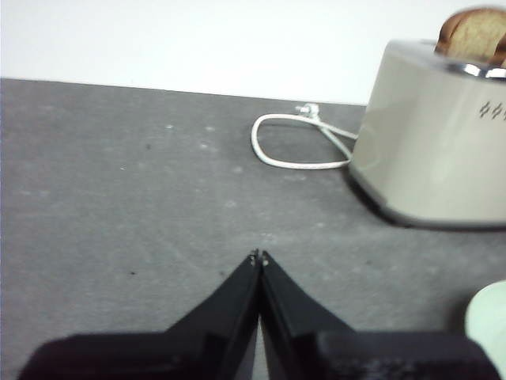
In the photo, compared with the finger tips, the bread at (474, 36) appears higher.
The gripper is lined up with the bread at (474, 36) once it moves 241 mm to the right and 93 mm up.
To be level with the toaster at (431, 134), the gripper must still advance 234 mm.
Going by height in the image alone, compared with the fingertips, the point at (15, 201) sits higher.
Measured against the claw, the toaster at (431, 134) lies right.
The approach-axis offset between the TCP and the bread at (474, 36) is 322 mm.
